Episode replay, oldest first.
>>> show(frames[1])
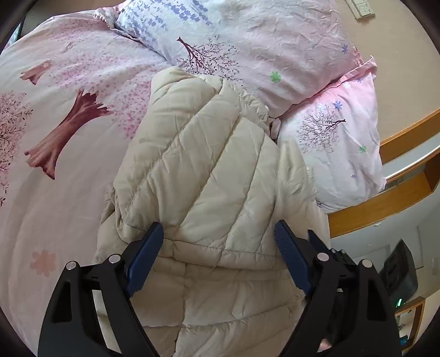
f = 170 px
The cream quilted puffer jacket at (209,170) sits 14.2 cm from the camera.
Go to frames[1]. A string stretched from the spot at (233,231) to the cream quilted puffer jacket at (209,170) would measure 5.6 cm.
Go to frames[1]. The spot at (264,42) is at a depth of 20.6 cm.
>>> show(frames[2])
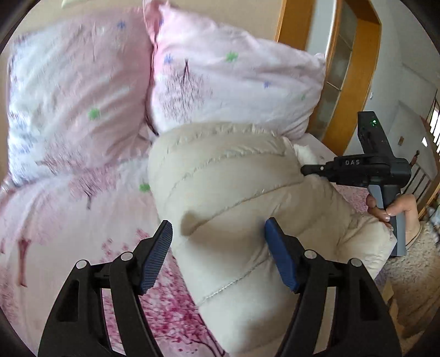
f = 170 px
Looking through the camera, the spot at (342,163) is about 17.7 cm away.
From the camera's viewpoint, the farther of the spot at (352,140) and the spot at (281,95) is the spot at (352,140).
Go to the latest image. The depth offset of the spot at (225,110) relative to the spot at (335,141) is -107.6 cm.
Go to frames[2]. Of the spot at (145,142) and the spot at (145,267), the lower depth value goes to the spot at (145,267).
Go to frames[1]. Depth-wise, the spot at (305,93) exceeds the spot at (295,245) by 22.1 cm.
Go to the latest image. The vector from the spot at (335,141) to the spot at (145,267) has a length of 191.1 cm.
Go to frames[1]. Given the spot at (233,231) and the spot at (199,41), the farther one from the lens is the spot at (199,41).
